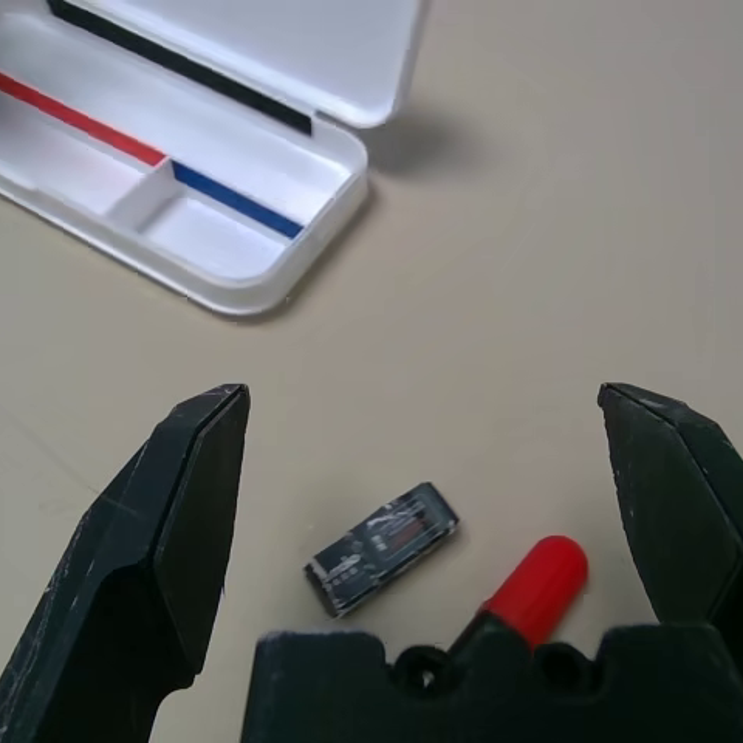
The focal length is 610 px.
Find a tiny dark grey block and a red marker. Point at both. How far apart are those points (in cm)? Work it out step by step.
Tiny dark grey block: pixel (383, 545), depth ~ 16.3 cm
Red marker: pixel (533, 584), depth ~ 16.6 cm
Gap across the image ~ 4.3 cm
Depth gap = 16.6 - 16.3 = 0.3 cm
Total distance = sqrt(gap across the image**2 + depth gap**2) = sqrt(4.3**2 + 0.3**2) = 4.3 cm
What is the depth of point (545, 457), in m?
0.193
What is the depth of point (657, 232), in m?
0.248
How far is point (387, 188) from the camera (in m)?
0.247
